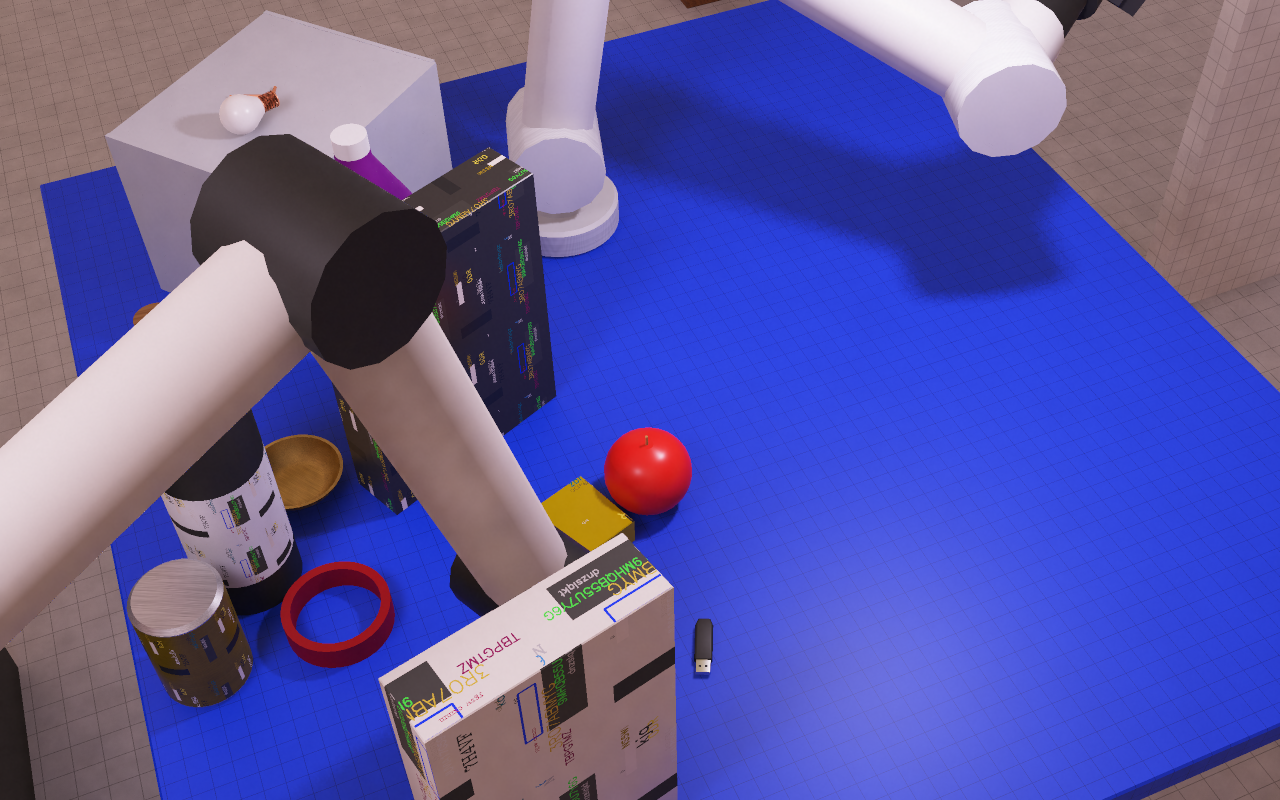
**Question:** how far between the can at column 190, row 632 and the bowl at column 304, row 469
Report lengths in metres. Reply in plain English.
**Answer:** The bowl at column 304, row 469 lies at a distance from the can at column 190, row 632 of about 0.27 metres.

**Question:** What's the distance to the spot at column 430, row 113 from the camera position (metres)? Reply in plain English.
**Answer:** In this image, the depth of the spot at column 430, row 113 is roughly 1.46 metres.

**Question:** Of the spot at column 111, row 197 and the plug at column 703, row 646, which lies nearer to the camera? Reply in plain English.
**Answer:** Weighing the spot at column 111, row 197 against the plug at column 703, row 646 for camera distance, the nearer is the plug at column 703, row 646.

